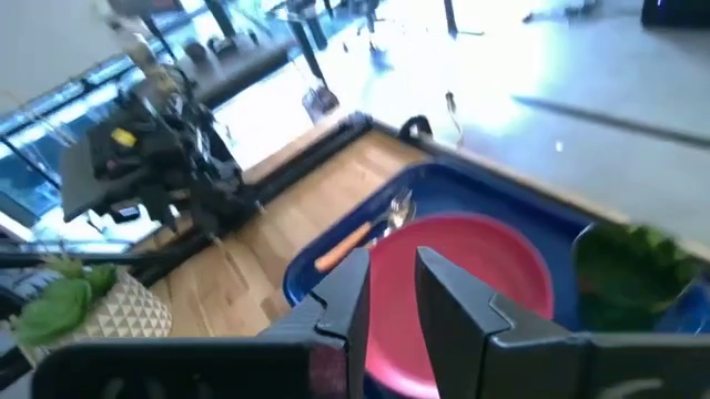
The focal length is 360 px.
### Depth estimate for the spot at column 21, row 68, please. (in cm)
240.3 centimetres

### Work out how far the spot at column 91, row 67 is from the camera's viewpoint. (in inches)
101.6 inches

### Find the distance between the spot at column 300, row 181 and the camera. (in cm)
78.6 centimetres

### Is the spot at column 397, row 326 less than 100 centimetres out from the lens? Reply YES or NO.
YES

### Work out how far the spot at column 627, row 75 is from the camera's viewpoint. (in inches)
79.1 inches

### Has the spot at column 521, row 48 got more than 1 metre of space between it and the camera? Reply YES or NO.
YES

